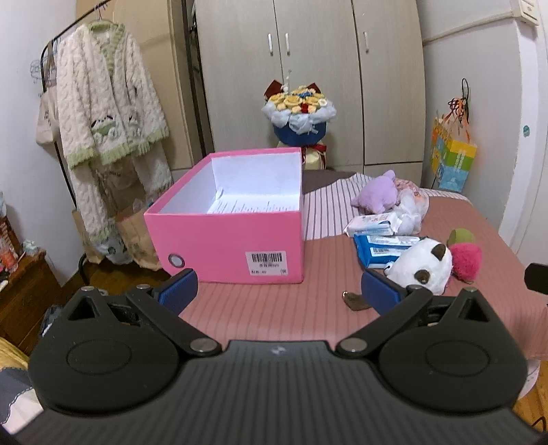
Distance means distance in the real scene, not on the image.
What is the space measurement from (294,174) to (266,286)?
284 millimetres

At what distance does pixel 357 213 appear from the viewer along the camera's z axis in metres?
0.482

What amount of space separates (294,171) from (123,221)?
904mm

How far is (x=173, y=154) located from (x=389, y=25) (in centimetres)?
128.1

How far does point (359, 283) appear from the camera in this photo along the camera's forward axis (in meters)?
0.319

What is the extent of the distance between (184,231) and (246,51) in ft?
3.176

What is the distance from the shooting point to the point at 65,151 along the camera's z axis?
680 mm

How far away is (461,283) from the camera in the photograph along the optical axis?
0.918 ft

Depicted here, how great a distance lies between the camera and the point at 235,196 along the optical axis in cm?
58.8

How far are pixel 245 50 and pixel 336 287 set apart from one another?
3.419 ft

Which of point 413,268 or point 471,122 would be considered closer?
point 413,268

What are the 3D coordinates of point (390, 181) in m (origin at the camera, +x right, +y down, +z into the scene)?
(0.213, -0.054, 0.442)

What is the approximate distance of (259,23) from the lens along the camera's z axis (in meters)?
0.893

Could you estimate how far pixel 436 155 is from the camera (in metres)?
0.871

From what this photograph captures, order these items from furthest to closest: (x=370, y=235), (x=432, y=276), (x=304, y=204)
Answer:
(x=304, y=204), (x=370, y=235), (x=432, y=276)

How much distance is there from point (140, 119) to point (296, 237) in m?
1.087

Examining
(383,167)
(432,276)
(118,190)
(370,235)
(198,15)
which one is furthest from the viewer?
(118,190)

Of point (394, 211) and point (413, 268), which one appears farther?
point (394, 211)

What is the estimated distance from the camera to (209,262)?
0.326m

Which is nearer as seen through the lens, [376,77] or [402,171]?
[376,77]

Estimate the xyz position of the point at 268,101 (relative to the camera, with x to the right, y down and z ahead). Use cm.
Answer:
(-3.1, -40.2, 88.6)

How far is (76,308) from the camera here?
0.067 metres

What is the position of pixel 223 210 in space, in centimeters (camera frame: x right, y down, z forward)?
(-11.1, -0.1, 53.7)
